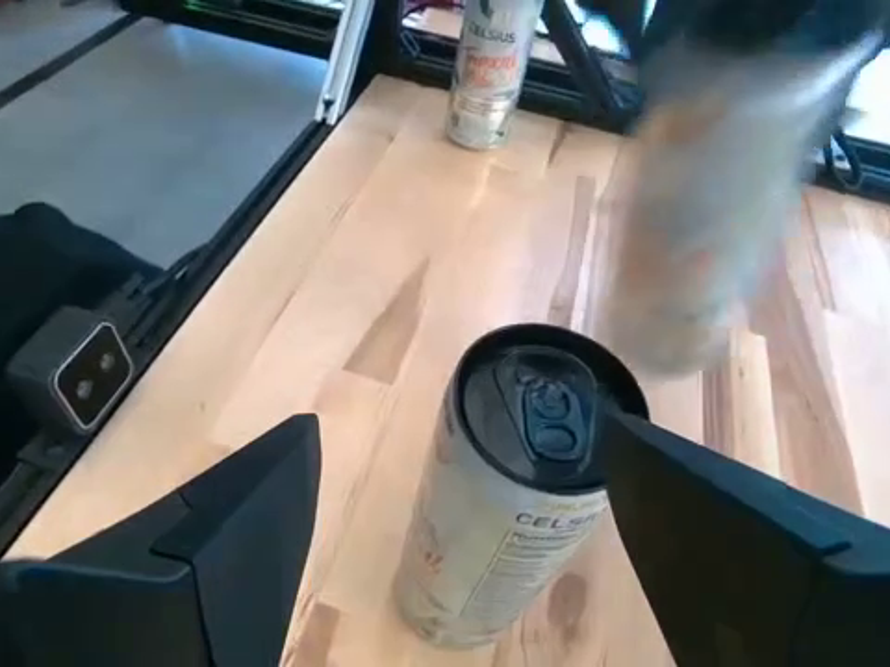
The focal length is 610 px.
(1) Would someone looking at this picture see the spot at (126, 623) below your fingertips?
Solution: Yes
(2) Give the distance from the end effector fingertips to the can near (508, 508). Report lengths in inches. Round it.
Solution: About 2 inches
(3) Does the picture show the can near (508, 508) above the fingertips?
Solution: No
